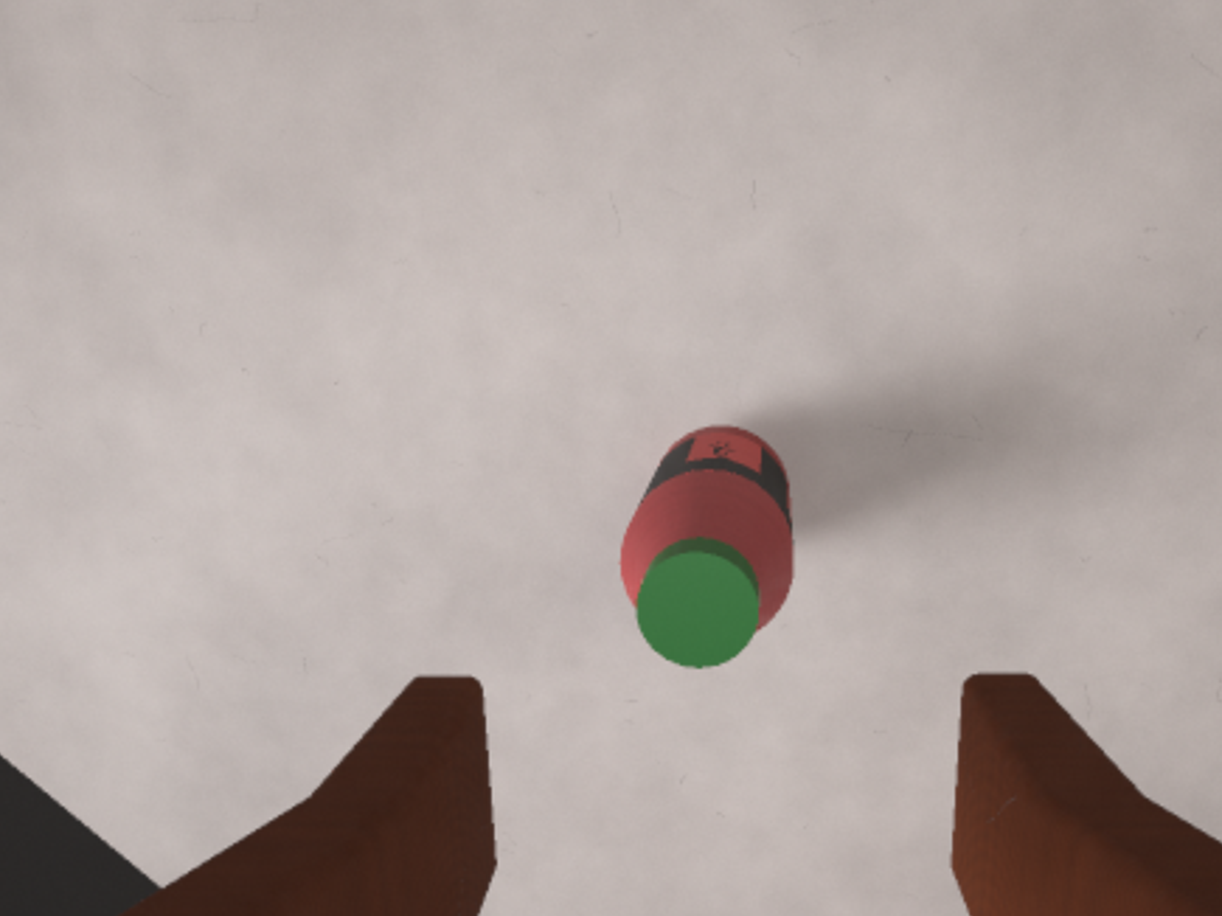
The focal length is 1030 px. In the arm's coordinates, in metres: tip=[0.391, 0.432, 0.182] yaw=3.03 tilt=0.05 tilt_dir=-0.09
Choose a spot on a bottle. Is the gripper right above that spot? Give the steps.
Bottle: at (709, 546)
Going straight down, the gripper lands at: (757, 403)
Offset right in the picture ~ -0.010 m
Offset up in the picture ~ -0.017 m
Picture right, in the arm's axes = (cos(yaw), sin(yaw)) = (cos(3.03), sin(3.03)) = (-0.994, 0.111)
Picture up, in the arm's axes = (-sin(yaw), cos(yaw)) = (-0.111, -0.994)
Move = offset right * picture right + offset up * picture up = -0.010 * (-0.994, 0.111) + (-0.017) * (-0.111, -0.994) = (0.012, 0.016) m
Goal = tip + move = (0.391, 0.432) + (0.012, 0.016) = (0.403, 0.448) m
Distance to move = sqrt(0.012**2 + 0.016**2) = 0.02000 m
Lined up (within 0.02 m)? 0.02000 >= 0.02, so no
